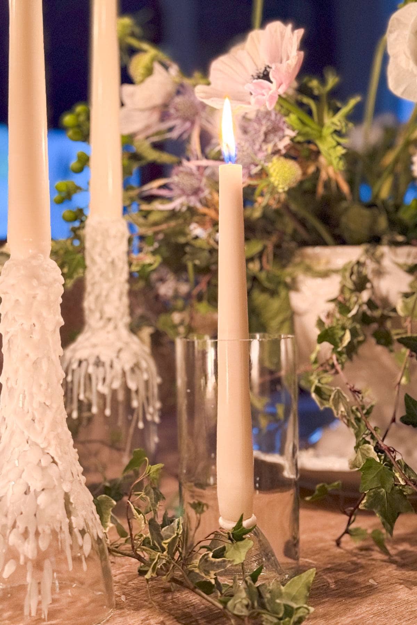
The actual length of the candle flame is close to 39 mm.
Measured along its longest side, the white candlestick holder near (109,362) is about 200 mm.
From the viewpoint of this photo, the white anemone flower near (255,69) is 672 mm away.
